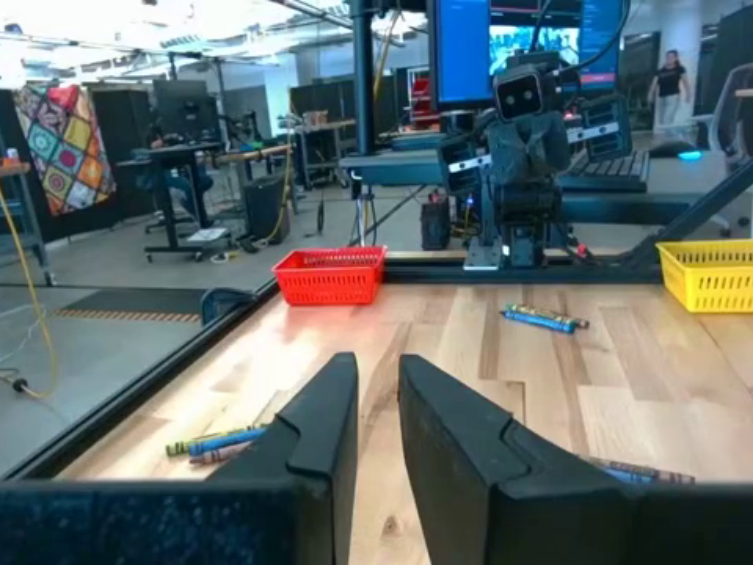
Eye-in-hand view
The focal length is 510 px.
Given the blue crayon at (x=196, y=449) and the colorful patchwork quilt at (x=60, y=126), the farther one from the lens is the colorful patchwork quilt.
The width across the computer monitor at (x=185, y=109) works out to 0.49 m.
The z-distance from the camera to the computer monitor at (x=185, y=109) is 4.10 m.
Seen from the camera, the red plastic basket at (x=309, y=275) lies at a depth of 0.71 m.
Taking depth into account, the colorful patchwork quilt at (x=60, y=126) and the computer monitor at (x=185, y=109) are 2.06 m apart.
